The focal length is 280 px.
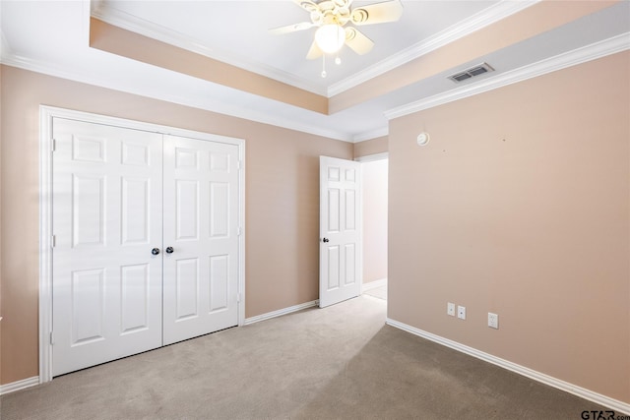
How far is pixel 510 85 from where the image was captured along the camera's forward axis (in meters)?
2.42

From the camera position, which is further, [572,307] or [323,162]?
[323,162]

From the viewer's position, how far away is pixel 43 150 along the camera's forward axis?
2.23 m

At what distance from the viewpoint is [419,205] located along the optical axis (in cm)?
311

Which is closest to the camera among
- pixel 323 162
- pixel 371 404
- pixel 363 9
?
pixel 363 9

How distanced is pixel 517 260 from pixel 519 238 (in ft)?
0.60

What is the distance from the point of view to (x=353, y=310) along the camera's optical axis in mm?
3830

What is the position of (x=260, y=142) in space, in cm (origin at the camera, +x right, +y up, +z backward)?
(-66, 82, -345)

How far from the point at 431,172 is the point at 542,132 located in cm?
97

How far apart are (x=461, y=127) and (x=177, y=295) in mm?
3270

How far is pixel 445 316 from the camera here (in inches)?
113

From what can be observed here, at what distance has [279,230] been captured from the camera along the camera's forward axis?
3639 mm

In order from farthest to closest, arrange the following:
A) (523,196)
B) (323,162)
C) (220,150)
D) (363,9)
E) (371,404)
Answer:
(323,162) → (220,150) → (523,196) → (371,404) → (363,9)

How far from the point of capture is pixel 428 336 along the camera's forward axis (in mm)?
3008

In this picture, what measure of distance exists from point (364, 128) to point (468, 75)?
5.73ft

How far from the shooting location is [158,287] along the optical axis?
278 cm

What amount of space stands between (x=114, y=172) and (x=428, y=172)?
9.96ft

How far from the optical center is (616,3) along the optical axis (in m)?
1.58

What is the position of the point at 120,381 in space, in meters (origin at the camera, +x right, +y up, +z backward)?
(-1.54, -1.35, -2.25)

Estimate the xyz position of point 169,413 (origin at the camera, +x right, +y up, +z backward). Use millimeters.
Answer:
(-971, -1363, -1904)

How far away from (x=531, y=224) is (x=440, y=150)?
3.50 feet

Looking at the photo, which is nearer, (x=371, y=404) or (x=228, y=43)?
(x=371, y=404)

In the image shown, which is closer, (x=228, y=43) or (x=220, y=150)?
(x=228, y=43)
